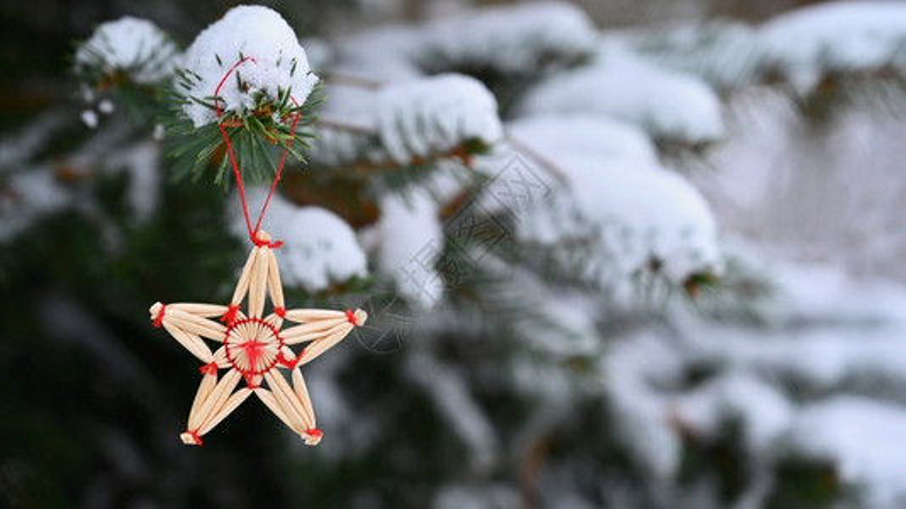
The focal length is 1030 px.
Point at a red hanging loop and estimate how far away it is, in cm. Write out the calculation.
Pixel: (236, 167)
Opposite edges: (238, 61), (265, 245)
Apparent span = √((265 − 238)² + (245 − 61)²) = 186 px
Actual span ≈ 5.2 cm
Depth = focal length × actual span ÷ apparent span = 1030 × 5.2 ÷ 186 = 28.8 cm
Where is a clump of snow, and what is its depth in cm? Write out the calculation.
Pixel: (633, 97)
Opposite edges: (530, 90), (720, 111)
Apparent span = √((720 − 530)² + (111 − 90)²) = 191 px
Actual span ≈ 9.1 cm
Depth = focal length × actual span ÷ apparent span = 1030 × 9.1 ÷ 191 = 49.1 cm
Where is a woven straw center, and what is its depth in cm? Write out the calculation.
Pixel: (253, 346)
Opposite edges: (233, 326), (274, 365)
Apparent span = √((274 − 233)² + (365 − 326)²) = 57 px
Actual span ≈ 1.6 cm
Depth = focal length × actual span ÷ apparent span = 1030 × 1.6 ÷ 57 = 28.9 cm
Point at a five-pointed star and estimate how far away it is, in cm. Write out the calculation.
Pixel: (253, 348)
Opposite edges: (180, 435), (360, 309)
Apparent span = √((360 − 180)² + (435 − 309)²) = 220 px
Actual span ≈ 6.2 cm
Depth = focal length × actual span ÷ apparent span = 1030 × 6.2 ÷ 220 = 29.0 cm
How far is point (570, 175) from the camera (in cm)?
40.8
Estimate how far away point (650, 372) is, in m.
0.68
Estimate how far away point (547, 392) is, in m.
0.59
